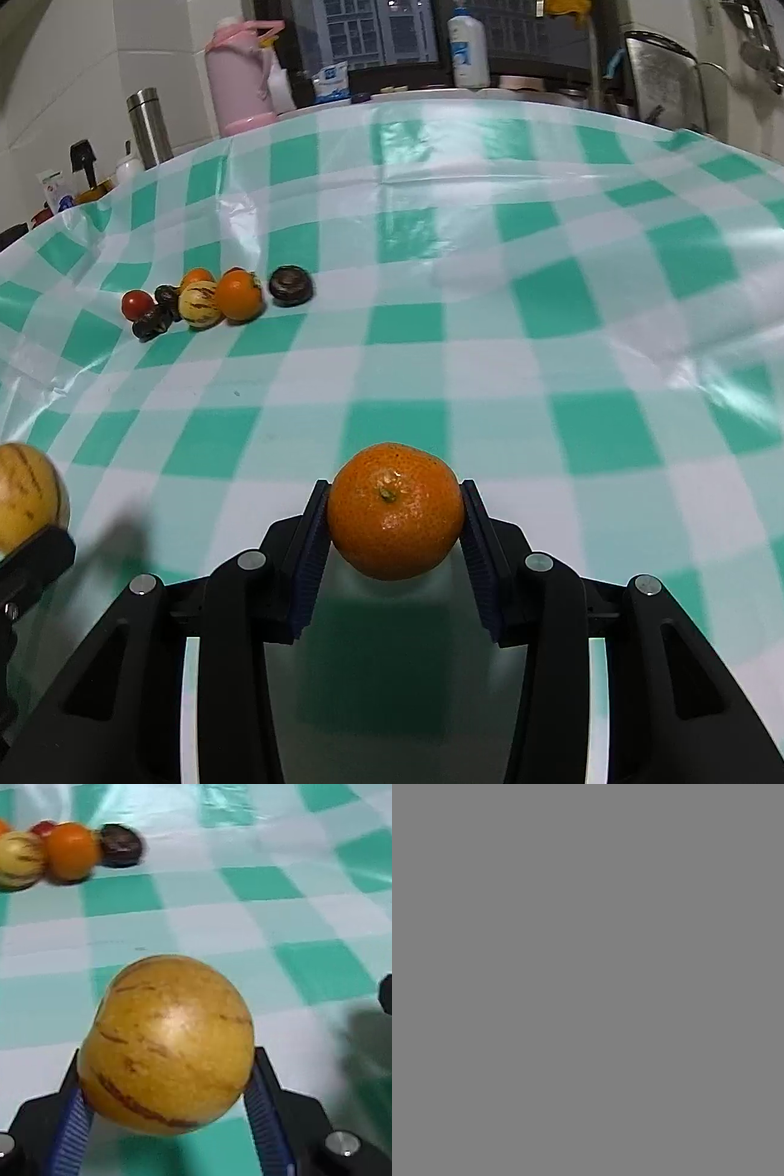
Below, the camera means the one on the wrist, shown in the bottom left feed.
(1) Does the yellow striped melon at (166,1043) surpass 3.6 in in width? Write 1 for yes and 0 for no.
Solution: 0
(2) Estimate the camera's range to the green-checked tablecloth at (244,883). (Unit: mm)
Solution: 351 mm
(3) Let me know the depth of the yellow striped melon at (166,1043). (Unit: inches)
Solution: 3.8 in
